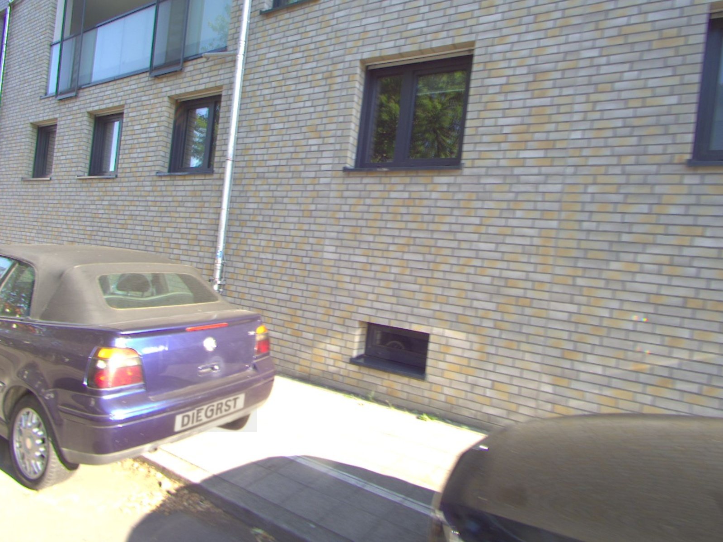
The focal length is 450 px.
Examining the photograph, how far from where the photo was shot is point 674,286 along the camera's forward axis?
364cm

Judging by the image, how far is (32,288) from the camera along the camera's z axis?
9.98 feet

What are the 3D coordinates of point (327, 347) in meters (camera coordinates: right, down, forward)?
(-0.41, 0.88, 5.31)

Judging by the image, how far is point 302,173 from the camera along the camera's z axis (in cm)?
565

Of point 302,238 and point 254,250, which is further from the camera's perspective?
point 254,250

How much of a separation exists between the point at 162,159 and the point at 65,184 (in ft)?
10.7

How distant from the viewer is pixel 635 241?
3.81 m

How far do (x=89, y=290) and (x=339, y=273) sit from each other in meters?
2.84

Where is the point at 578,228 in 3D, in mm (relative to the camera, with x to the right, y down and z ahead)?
(1953, -367, 4045)

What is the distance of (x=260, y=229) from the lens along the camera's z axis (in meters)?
6.00

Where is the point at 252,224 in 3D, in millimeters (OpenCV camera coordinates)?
(-1486, -612, 6085)

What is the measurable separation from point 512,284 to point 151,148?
248 inches

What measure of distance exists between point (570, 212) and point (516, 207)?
48cm

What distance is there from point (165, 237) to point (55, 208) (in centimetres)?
399

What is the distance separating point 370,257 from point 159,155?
4.46 meters

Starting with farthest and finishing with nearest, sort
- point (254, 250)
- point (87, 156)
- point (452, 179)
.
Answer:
point (87, 156)
point (254, 250)
point (452, 179)

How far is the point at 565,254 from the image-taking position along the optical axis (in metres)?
4.09

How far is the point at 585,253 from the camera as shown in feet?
13.1

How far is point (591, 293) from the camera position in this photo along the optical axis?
156 inches

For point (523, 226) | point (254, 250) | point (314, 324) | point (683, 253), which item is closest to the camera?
point (683, 253)

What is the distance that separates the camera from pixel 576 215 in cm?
404

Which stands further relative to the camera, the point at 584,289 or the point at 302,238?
the point at 302,238

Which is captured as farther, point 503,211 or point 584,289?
point 503,211
